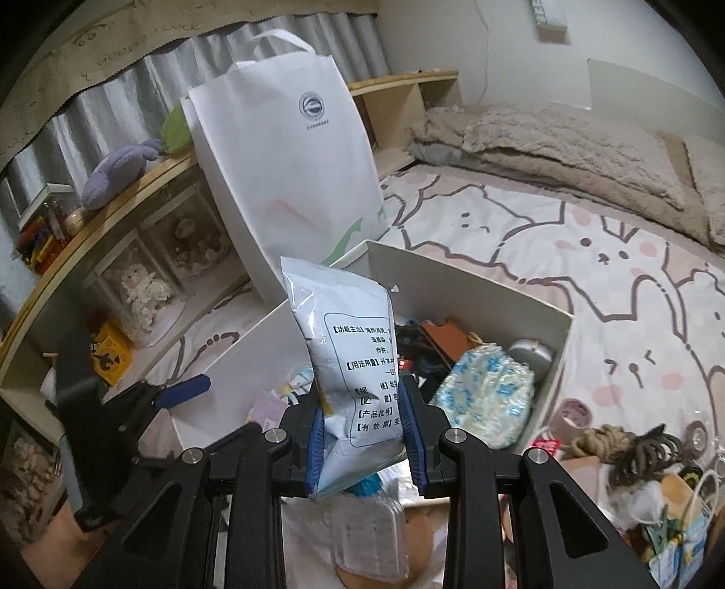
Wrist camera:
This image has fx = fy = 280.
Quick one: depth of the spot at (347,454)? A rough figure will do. about 0.08 m
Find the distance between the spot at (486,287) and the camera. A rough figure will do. about 0.26 m
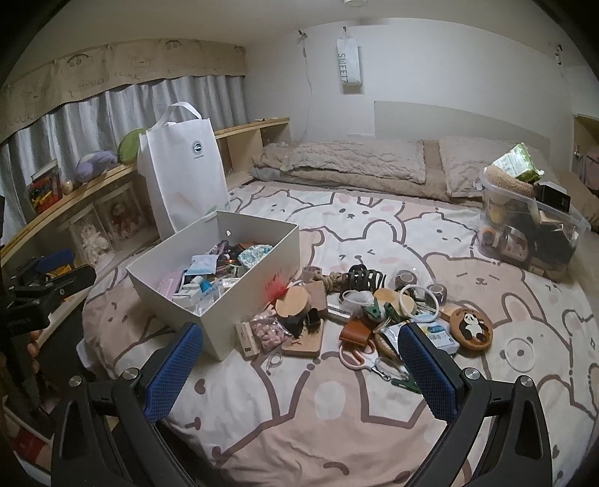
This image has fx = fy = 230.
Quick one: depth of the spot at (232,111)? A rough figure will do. about 1.26 m
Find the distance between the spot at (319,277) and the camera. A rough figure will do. about 0.46 m
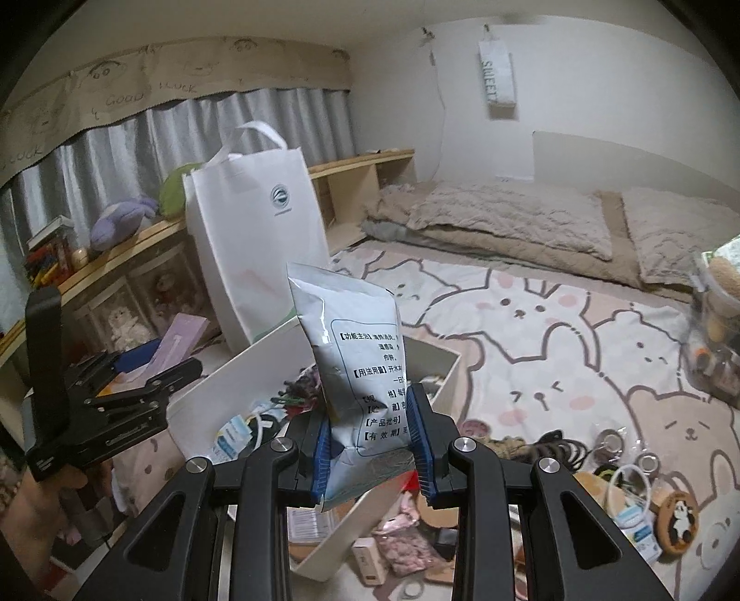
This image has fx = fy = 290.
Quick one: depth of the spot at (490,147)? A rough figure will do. about 0.98 m
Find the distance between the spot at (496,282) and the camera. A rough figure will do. about 0.67 m
